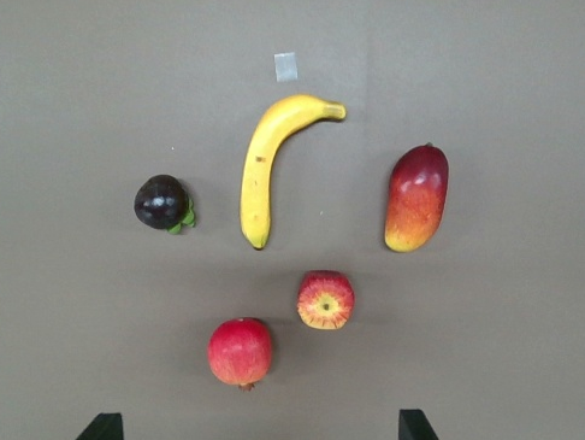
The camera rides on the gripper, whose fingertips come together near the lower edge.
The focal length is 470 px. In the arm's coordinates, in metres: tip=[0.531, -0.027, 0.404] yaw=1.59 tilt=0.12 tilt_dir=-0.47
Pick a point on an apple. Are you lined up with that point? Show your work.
Apple: pixel (326, 294)
Going straight down, the gripper lands at: (304, 230)
Error right in the picture ~ 0.026 m
Error up in the picture ~ -0.063 m
Picture right, in the arm's axes = (cos(yaw), sin(yaw)) = (cos(1.59), sin(1.59)) = (-0.019, 1.000)
Picture up, in the arm's axes = (-sin(yaw), cos(yaw)) = (-1.000, -0.019)
Move = error right * picture right + error up * picture up = 0.026 * (-0.019, 1.000) + (-0.063) * (-1.000, -0.019) = (0.063, 0.027) m
Goal = tip + move = (0.531, -0.027) + (0.063, 0.027) = (0.594, 0.000) m
Length of the move = sqrt(0.063**2 + 0.027**2) = 0.069 m
Lined up (within 0.02 m)? 0.069 >= 0.02, so no
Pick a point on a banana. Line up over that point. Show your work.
Banana: pixel (299, 110)
Going straight down, the gripper lands at: (304, 230)
Error right in the picture ~ -0.003 m
Error up in the picture ~ 0.138 m
Picture right, in the arm's axes = (cos(yaw), sin(yaw)) = (cos(1.59), sin(1.59)) = (-0.019, 1.000)
Picture up, in the arm's axes = (-sin(yaw), cos(yaw)) = (-1.000, -0.019)
Move = error right * picture right + error up * picture up = -0.003 * (-0.019, 1.000) + 0.138 * (-1.000, -0.019) = (-0.138, -0.006) m
Goal = tip + move = (0.531, -0.027) + (-0.138, -0.006) = (0.393, -0.033) m
Length of the move = sqrt((-0.138)**2 + (-0.006)**2) = 0.138 m
Lined up to begin with (within 0.02 m)? 0.138 >= 0.02, so no
